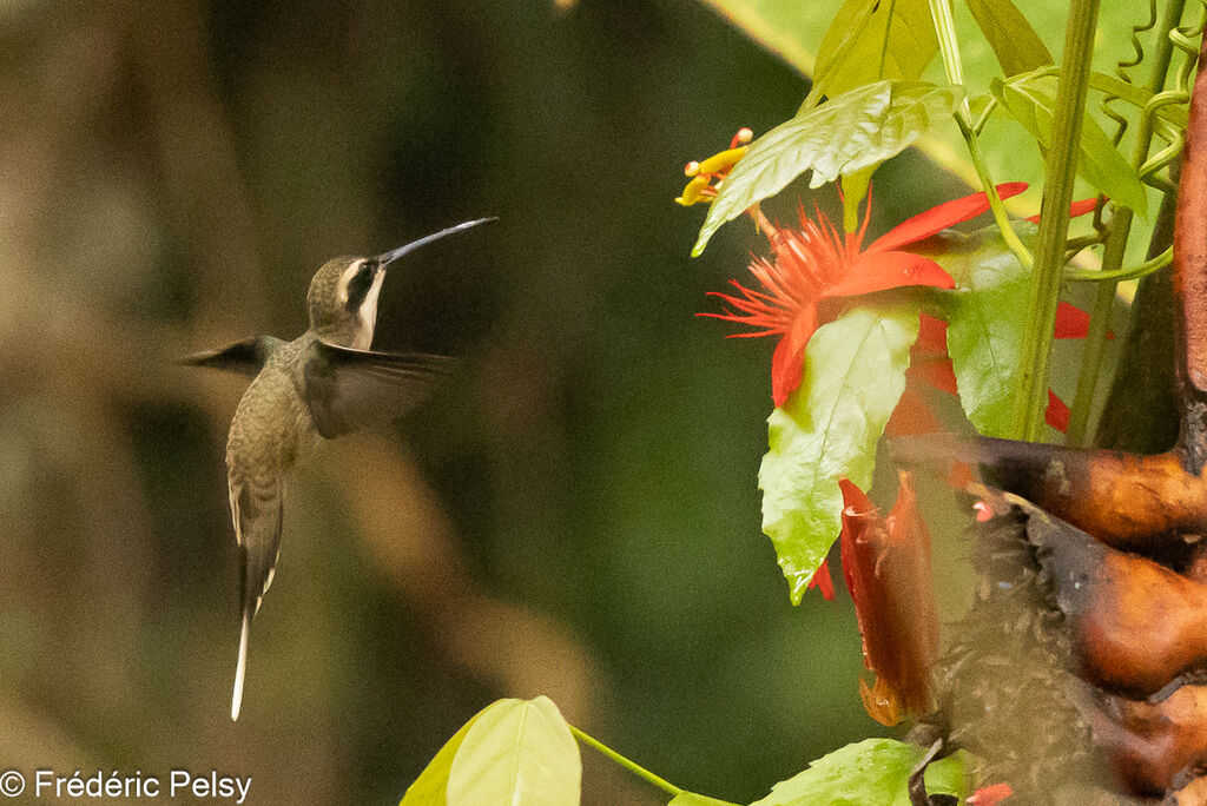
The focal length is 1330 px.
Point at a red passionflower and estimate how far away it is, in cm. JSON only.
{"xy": [836, 276], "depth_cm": 30.5}
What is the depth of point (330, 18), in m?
0.457
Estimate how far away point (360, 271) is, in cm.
45.7
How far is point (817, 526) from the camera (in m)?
0.277
